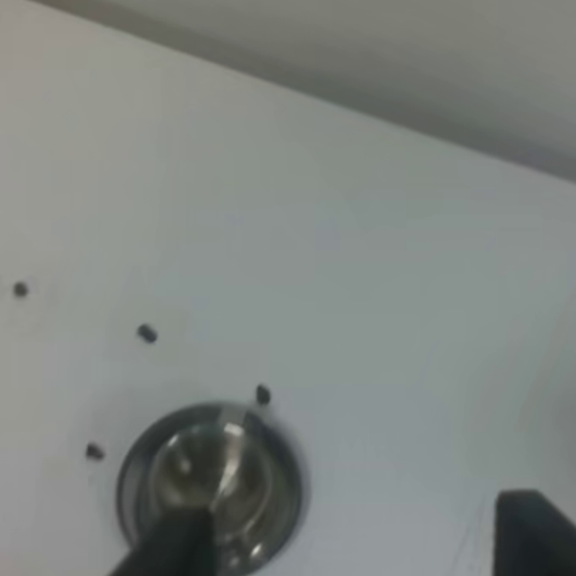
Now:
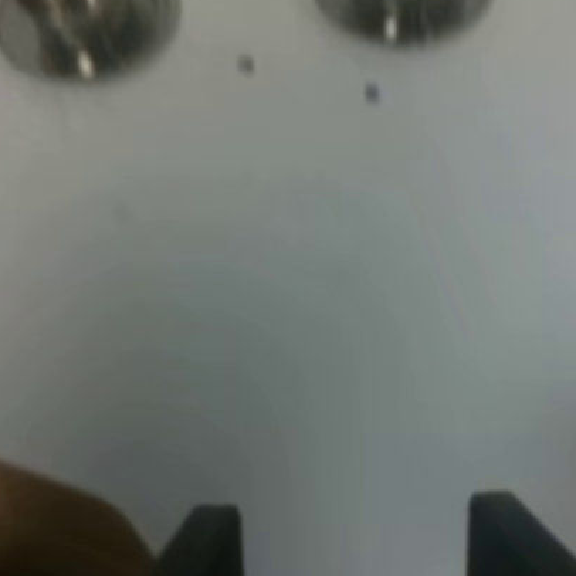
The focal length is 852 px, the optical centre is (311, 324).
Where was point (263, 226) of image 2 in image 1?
out of view
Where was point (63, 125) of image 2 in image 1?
out of view
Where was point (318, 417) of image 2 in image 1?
out of view
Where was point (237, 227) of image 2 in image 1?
out of view
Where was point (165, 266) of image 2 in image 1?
out of view
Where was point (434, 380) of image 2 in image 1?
out of view
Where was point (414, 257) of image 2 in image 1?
out of view
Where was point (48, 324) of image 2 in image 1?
out of view
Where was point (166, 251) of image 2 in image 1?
out of view
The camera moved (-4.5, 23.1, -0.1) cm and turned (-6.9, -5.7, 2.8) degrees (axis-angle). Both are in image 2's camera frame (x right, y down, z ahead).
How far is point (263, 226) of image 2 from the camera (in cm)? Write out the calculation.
In image 1: out of view, so can't triangulate
Estimated depth ~ 41.0 cm
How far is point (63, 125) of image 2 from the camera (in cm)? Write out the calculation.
In image 1: out of view, so can't triangulate
Estimated depth ~ 43.7 cm
